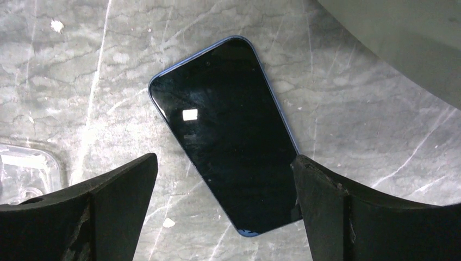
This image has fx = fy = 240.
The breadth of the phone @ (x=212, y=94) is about 73 millimetres.
